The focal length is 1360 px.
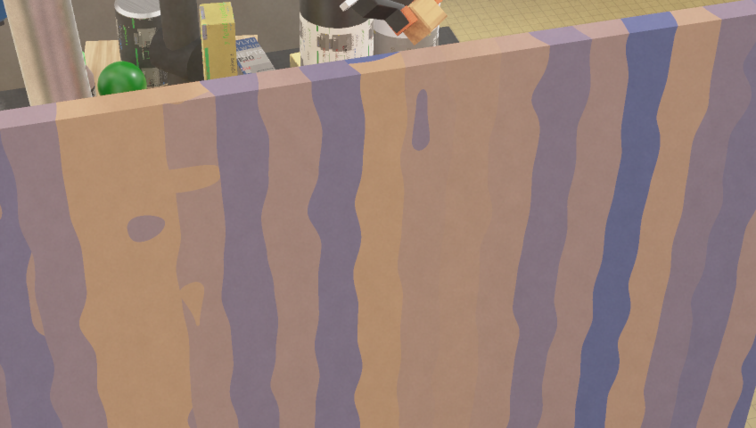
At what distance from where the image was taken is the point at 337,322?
40.68 inches

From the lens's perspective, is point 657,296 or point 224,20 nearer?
point 657,296

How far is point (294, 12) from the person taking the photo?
2.081 metres

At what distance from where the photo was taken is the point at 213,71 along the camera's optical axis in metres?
1.514

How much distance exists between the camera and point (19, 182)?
871 mm

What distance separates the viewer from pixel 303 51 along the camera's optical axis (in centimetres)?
161.8

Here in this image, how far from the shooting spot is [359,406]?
109.9 cm

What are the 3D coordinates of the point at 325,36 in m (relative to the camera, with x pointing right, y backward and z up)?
(-0.060, -1.580, 0.206)

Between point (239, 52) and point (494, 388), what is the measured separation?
74.5cm

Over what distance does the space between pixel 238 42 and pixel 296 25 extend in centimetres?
35.6

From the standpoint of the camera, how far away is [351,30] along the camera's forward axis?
1.578 meters

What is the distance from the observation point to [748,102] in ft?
3.350

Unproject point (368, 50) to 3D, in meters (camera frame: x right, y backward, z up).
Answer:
(-0.011, -1.616, 0.194)

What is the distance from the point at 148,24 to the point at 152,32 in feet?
0.043

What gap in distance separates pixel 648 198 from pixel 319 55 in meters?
0.638

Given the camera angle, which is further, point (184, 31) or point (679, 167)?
point (184, 31)

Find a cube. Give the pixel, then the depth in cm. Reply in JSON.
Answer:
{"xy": [425, 20], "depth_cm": 120.3}

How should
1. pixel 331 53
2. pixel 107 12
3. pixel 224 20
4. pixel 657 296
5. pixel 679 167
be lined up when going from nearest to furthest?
pixel 679 167, pixel 657 296, pixel 224 20, pixel 331 53, pixel 107 12
